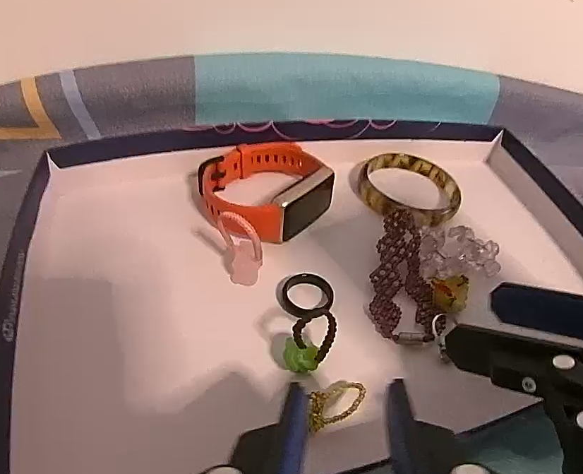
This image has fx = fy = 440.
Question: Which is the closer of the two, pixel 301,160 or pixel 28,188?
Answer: pixel 28,188

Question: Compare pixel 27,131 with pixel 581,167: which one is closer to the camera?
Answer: pixel 27,131

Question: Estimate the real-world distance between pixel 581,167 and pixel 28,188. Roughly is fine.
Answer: around 40 centimetres

